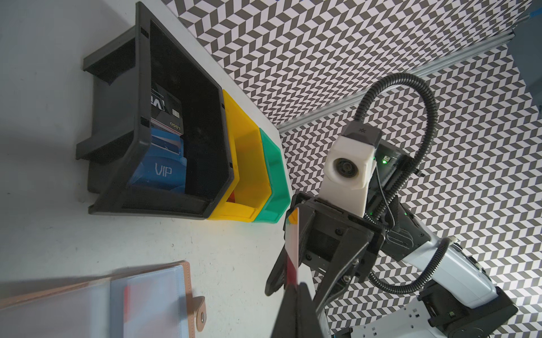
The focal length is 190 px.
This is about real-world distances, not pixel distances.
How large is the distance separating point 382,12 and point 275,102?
16.62 inches

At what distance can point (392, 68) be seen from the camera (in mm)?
778

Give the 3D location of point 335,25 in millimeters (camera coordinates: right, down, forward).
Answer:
(143, -410, 534)

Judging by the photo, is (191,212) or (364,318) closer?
(191,212)

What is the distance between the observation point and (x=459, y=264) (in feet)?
0.931

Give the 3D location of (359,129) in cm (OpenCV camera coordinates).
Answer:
(6.1, -3.8, 15.5)

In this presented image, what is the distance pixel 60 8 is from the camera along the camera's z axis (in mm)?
186

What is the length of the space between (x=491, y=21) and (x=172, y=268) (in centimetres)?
113.0

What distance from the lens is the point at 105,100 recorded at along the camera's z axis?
0.181m

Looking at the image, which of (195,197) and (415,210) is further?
(415,210)

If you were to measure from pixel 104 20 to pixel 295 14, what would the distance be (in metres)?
0.407

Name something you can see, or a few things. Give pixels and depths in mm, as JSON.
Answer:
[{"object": "black bin", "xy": [141, 88], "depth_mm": 157}]

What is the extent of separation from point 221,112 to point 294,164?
2.212 ft

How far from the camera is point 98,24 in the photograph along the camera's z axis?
0.217m

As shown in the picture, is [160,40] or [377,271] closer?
[160,40]

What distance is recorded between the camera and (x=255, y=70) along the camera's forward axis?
59.9 centimetres

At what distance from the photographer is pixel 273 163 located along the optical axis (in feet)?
1.680

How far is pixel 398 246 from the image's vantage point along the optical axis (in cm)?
26.0
